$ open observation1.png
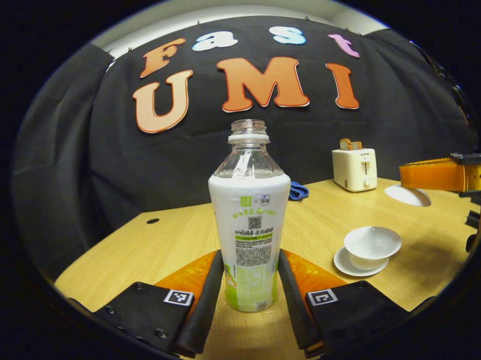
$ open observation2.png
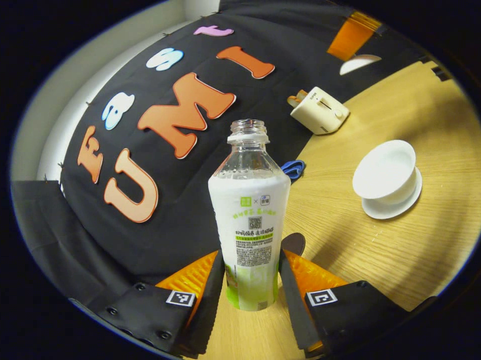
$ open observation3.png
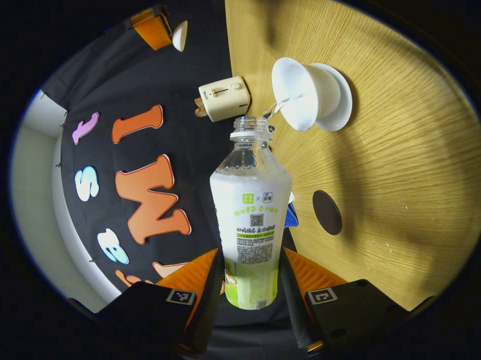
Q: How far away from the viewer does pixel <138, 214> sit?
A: 58.1 cm
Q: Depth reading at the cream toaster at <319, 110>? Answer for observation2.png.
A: 43.0 cm
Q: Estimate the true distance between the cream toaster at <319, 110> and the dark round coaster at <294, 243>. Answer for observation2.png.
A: 45.9 cm
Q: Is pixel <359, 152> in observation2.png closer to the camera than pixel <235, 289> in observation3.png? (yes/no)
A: no
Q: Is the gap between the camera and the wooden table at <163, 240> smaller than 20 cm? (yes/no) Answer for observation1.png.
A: no
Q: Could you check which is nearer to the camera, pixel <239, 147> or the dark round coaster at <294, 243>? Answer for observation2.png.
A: pixel <239, 147>
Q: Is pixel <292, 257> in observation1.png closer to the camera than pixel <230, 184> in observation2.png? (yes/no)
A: no
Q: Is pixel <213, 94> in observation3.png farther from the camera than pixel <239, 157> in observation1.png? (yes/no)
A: yes
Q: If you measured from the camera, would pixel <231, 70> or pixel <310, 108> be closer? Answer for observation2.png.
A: pixel <310, 108>
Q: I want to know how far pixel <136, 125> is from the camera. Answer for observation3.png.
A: 60.7 cm
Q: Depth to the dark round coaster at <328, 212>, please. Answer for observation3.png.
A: 23.5 cm
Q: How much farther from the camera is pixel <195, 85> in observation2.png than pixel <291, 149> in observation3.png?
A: 26.5 cm
